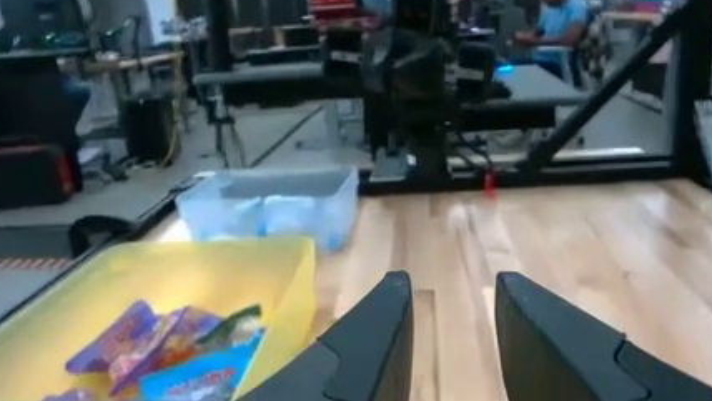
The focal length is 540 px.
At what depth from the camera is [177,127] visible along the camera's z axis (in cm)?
485.6

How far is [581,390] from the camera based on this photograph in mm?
63

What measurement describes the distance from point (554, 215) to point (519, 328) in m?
0.580

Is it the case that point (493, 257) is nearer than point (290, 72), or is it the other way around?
point (493, 257)

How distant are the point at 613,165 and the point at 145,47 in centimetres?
470.5

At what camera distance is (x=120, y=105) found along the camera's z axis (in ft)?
15.339

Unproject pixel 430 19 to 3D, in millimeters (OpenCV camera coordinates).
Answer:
(79, -190, 560)

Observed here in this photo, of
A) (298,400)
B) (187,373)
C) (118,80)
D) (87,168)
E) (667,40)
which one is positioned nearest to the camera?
(298,400)

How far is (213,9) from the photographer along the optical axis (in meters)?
1.110

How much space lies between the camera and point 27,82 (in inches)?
157.92

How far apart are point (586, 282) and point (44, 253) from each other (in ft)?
10.536

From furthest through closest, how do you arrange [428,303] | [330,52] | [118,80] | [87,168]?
1. [118,80]
2. [87,168]
3. [330,52]
4. [428,303]

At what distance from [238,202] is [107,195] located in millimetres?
3801

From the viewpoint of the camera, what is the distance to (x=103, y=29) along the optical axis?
183.12 inches

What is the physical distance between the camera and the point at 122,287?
1.612 ft

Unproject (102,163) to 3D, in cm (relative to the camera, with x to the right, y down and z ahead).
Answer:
(-199.7, -29.2, 446.4)

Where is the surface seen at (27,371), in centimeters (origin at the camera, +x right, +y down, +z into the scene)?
(-22.5, 11.8, 39.2)

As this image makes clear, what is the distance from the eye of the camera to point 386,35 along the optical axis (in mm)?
564

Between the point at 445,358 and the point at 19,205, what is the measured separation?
425.5 cm

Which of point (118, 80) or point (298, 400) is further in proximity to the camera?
point (118, 80)

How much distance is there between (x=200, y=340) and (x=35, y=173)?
4036mm

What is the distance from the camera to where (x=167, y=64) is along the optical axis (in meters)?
4.870

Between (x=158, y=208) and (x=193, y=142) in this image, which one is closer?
(x=158, y=208)
